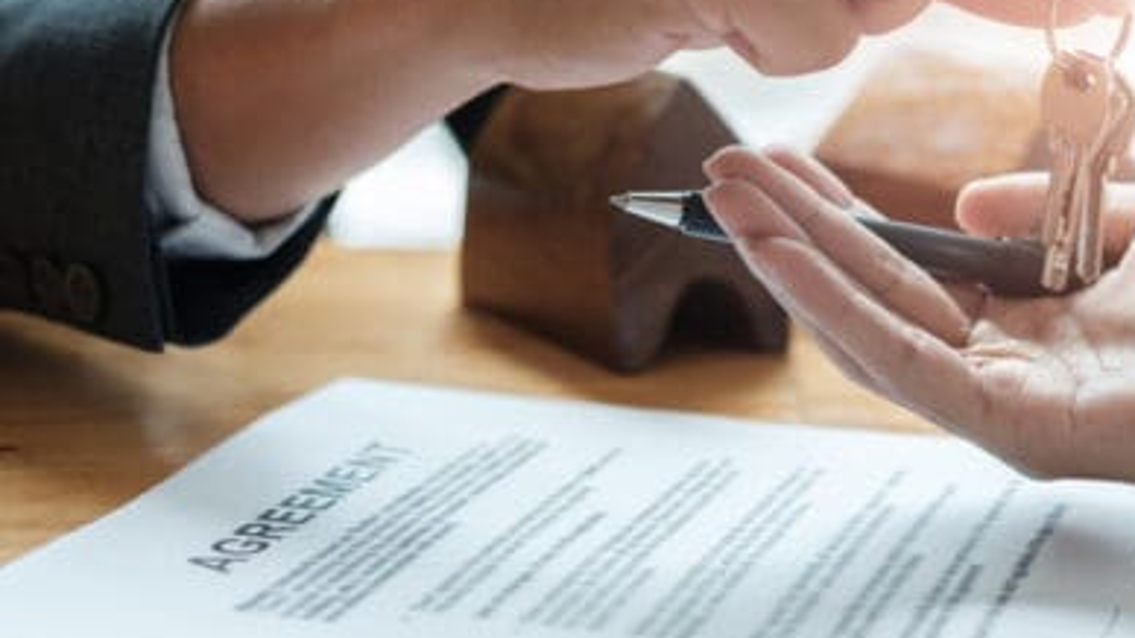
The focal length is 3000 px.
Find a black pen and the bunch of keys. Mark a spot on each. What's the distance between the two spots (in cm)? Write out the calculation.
Black pen: at (896, 232), depth ≈ 78.4 cm
Bunch of keys: at (1080, 153), depth ≈ 77.6 cm
Difference in the image plane ≈ 5.2 cm
Depth difference = 78.4 - 77.6 = 0.8 cm
Straight-line distance = √(difference in the image plane² + depth difference²) = √(5.2² + 0.8²) = 5.3 cm
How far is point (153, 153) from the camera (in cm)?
81.2
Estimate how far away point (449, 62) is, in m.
0.782
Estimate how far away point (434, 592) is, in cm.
66.1
